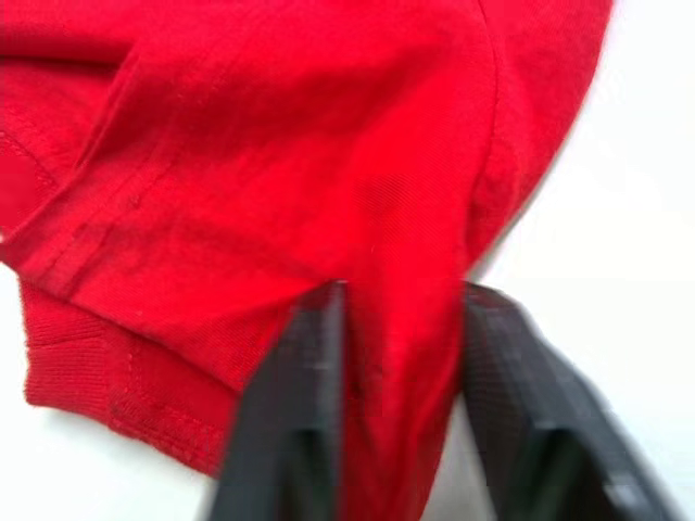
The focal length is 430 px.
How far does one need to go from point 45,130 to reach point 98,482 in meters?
0.087

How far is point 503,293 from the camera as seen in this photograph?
87 mm

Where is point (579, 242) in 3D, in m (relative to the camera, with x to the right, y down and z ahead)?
(0.051, -0.004, 0.094)

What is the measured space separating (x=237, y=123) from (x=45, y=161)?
0.169 ft

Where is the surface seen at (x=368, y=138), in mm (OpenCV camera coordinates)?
(5, -28, 98)

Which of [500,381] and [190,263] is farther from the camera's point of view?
[190,263]

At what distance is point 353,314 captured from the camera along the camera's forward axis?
86mm

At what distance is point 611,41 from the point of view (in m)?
0.102

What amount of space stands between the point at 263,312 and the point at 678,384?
8.7 centimetres

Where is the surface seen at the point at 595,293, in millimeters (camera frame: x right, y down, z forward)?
(54, 8, 92)

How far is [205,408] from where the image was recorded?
0.091 m

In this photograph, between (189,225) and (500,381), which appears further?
(189,225)

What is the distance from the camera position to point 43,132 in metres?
0.109

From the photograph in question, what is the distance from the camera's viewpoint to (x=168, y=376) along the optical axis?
9.5cm

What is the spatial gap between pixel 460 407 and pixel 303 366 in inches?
1.33

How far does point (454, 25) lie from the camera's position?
0.097 metres

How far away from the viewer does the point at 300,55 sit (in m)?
0.099

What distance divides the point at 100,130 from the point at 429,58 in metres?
0.080

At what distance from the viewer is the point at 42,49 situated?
0.353 feet

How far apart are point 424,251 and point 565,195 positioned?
36 mm
